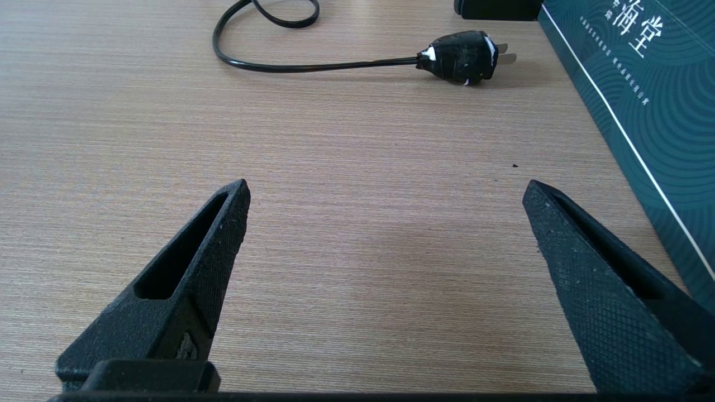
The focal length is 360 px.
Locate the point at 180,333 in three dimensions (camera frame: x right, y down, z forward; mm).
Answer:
(-36, 26, 71)

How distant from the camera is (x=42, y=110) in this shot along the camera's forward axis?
215mm

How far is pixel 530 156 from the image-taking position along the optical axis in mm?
188

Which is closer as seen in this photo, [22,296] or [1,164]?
[22,296]

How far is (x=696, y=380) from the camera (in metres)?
0.061

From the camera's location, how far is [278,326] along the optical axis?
133 mm

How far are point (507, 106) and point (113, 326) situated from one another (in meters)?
0.217

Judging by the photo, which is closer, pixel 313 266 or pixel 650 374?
pixel 650 374

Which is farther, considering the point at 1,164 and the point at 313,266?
the point at 1,164

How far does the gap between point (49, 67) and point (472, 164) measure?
286 mm

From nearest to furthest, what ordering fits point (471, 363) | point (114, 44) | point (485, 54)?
point (471, 363), point (485, 54), point (114, 44)

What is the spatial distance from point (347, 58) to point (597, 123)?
0.528 feet

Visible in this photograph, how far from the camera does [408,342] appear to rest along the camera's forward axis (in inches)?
5.06

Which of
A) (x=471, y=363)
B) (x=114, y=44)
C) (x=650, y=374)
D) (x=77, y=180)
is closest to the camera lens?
(x=650, y=374)

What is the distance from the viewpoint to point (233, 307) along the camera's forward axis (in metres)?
0.139

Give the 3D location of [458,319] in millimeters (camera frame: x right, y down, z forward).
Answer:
(36, 44, 134)

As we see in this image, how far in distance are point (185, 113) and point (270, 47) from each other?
3.39 inches

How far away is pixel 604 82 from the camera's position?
201 millimetres

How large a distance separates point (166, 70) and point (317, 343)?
0.215m

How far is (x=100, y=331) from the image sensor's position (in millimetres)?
64

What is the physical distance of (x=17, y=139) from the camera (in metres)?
0.199

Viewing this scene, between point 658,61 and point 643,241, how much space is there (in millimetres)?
84

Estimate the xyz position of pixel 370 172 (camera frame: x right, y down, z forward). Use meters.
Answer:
(0.005, -0.015, 0.182)
